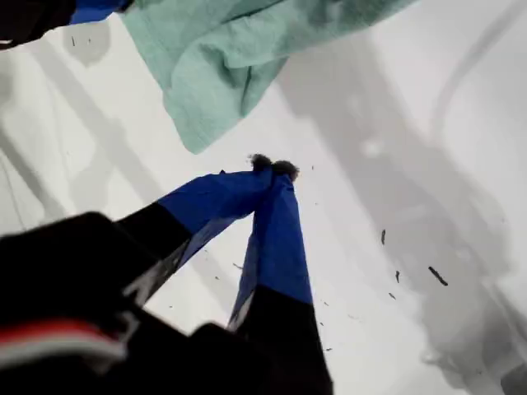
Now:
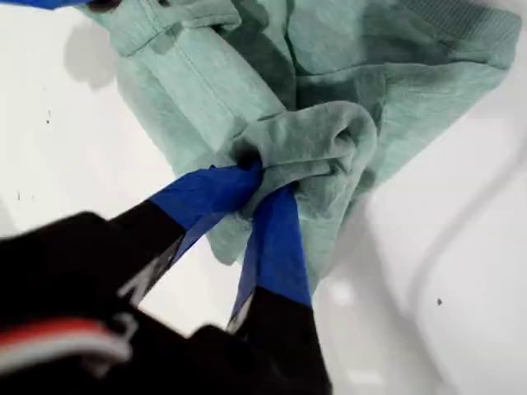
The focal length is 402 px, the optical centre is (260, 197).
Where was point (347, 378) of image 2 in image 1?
[465, 160]
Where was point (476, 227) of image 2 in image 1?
out of view
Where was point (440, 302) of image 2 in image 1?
out of view
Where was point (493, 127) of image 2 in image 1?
out of view
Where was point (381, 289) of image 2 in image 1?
[524, 42]
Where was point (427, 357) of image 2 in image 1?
out of view
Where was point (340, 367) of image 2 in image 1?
[458, 148]
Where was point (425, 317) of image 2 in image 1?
out of view
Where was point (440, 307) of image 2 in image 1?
out of view
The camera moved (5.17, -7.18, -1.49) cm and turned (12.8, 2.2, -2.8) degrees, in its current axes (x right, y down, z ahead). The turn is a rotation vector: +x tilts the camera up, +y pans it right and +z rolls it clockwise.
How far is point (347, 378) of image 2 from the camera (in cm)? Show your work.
Match in image 1: (465, 160)
Lens distortion: small
Without the rotation = (465, 160) rotated by (-12.8, -2.2, 2.8) degrees = (447, 260)
Shift in y = 260 - 378 = -118 px
Pixels from centre = 260 - 197 = 63 px
Depth = (focal length × move down - pixels from centre × move ahead) / shift = (402 × (-7.18) - 63 × (-1.49)) / (-118) = (-2886.36 - (-93.87)) / (-118) = -2792.49 / (-118) = 23.7 cm
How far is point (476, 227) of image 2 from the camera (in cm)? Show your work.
Match in image 1: out of view, so can't triangulate
Estimated depth ≈ 19.2 cm
